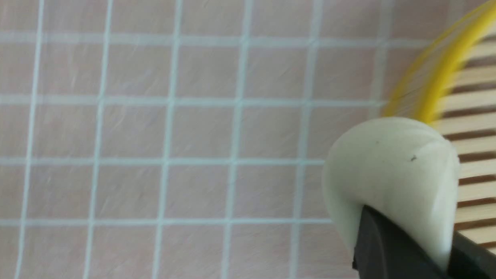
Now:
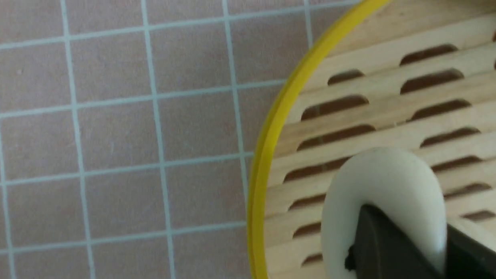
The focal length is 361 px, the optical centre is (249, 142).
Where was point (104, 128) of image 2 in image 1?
[262, 69]
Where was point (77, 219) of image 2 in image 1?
[231, 141]
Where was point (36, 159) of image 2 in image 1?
[202, 87]
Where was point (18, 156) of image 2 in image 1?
[188, 82]
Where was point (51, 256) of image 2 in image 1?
[204, 169]
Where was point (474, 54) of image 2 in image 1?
out of view
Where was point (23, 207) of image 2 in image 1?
[185, 125]
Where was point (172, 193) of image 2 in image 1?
[312, 129]
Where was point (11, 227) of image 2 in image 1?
[172, 140]
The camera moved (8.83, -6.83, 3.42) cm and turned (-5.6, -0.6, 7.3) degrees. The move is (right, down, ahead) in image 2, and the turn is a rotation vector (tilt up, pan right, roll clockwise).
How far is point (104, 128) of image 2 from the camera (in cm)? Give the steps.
Match in image 1: (262, 69)
Lens distortion: small
With the camera's turn undone = (262, 69) rotated by (5.6, 0.6, -7.3) degrees = (254, 30)
Parallax in x = 254 - 104 = 150 px
Pixels from centre = 254 - 249 = 5 px
Depth = (focal length · move right - pixels from centre · move ahead) / parallax = (361 · 8.83 - 5 · 3.42) / 150 = (3187.63 - 17.1) / 150 = 3170.53 / 150 = 21.1 cm
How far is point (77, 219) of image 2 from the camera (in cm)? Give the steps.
Match in image 1: (231, 141)
Lens distortion: small
With the camera's turn undone = (231, 141) rotated by (5.6, 0.6, -7.3) degrees = (232, 108)
Parallax in x = 232 - 77 = 155 px
Pixels from centre = 232 - 249 = -17 px
Depth = (focal length · move right - pixels from centre · move ahead) / parallax = (361 · 8.83 - (-17) · 3.42) / 155 = (3187.63 - (-58.14)) / 155 = 3245.77 / 155 = 20.9 cm
